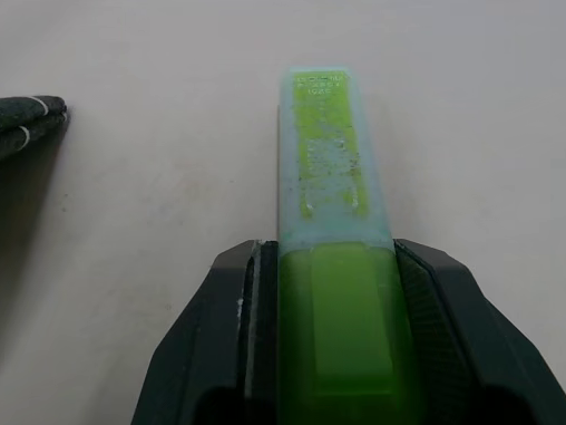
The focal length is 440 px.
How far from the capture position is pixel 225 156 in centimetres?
13.6

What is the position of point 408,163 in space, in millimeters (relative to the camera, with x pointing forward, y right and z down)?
(132, 37, -15)

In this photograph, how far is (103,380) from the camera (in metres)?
0.091

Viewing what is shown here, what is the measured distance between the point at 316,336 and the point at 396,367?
13 mm

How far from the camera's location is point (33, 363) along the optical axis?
94 millimetres

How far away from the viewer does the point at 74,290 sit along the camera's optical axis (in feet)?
0.347

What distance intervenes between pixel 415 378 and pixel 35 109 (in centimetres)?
12.6

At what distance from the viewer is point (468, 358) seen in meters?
0.060

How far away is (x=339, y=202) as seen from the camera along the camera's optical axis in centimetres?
9.3

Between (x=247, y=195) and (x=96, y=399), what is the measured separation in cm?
6.2

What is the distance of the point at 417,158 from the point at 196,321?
9.1 cm

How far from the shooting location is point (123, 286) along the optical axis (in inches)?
4.19

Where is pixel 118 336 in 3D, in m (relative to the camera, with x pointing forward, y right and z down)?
(0.098, -0.037, 0.028)

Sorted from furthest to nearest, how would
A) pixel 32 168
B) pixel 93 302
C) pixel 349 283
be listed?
pixel 32 168, pixel 93 302, pixel 349 283

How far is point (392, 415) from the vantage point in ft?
0.221

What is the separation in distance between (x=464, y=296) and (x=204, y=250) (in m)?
0.066

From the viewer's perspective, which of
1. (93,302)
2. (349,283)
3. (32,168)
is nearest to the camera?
(349,283)

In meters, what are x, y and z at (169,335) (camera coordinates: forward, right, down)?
(0.066, -0.017, 0.018)

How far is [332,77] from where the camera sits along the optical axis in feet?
0.401

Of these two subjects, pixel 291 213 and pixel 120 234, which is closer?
pixel 291 213

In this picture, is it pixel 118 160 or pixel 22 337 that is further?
pixel 118 160

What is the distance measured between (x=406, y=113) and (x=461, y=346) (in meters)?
0.102

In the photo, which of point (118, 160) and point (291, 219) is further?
point (118, 160)
